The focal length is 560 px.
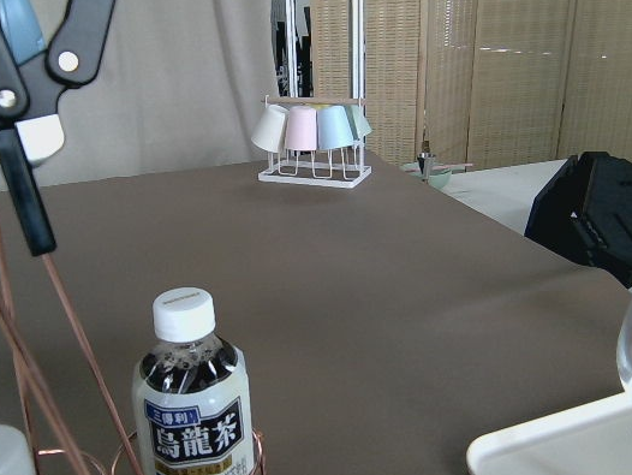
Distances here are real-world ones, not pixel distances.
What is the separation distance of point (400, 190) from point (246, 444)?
35.22 inches

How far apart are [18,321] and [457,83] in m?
1.822

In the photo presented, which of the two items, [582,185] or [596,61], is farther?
[596,61]

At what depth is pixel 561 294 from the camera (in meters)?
0.713

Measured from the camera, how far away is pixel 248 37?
6.108 ft

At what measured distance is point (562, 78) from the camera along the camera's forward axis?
225.5 centimetres

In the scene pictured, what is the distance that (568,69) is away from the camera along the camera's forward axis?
7.369ft

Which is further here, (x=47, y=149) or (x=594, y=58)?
(x=594, y=58)

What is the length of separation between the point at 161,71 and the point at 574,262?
4.822 feet

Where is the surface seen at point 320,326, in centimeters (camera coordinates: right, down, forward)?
(0.5, 10.6, 66.2)

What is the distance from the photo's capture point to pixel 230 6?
1817 millimetres

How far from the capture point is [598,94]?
2.311m

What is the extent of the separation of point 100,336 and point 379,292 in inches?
13.94

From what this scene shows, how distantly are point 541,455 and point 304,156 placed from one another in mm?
1022

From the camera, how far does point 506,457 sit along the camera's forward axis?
459mm

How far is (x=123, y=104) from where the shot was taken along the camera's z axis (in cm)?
183.7

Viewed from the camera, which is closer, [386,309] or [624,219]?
[386,309]

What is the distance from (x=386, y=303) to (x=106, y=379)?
343 millimetres

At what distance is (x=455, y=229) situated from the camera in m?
0.932

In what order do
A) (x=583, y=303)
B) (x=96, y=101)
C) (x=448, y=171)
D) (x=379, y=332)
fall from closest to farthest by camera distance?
1. (x=379, y=332)
2. (x=583, y=303)
3. (x=448, y=171)
4. (x=96, y=101)

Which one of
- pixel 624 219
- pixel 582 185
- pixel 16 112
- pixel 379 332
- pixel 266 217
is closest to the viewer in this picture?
pixel 16 112

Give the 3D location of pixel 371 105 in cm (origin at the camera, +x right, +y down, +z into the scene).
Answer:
(19.3, -45.8, 193.7)

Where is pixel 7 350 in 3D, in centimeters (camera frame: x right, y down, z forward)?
(-36.0, 13.2, 63.3)
